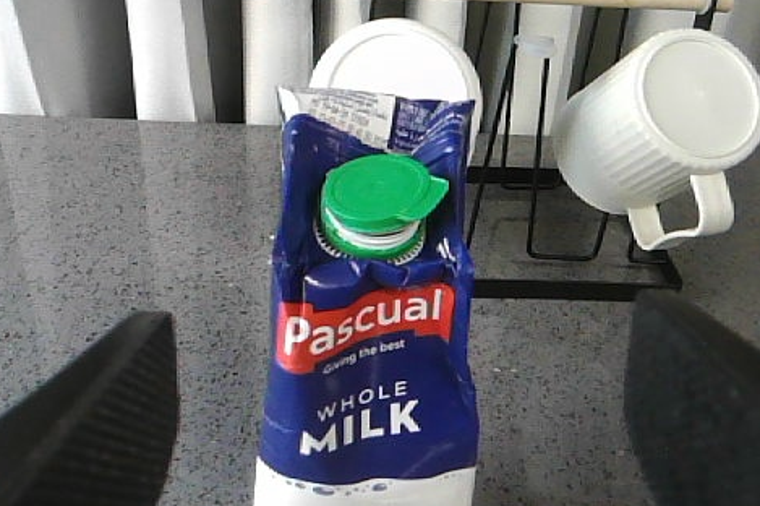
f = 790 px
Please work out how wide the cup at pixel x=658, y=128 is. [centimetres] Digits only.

11.3

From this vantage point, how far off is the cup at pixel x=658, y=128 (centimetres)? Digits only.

38.6

